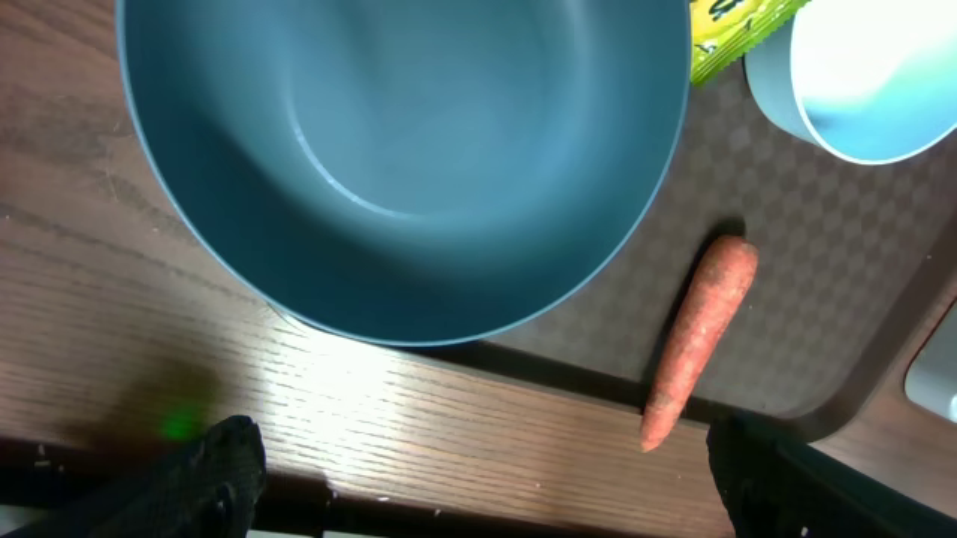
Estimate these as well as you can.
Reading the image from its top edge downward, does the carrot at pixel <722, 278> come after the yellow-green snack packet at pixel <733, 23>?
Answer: Yes
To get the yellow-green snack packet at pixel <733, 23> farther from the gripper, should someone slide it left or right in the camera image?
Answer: Right
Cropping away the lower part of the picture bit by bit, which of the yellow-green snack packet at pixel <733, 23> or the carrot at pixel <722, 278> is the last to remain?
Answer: The yellow-green snack packet
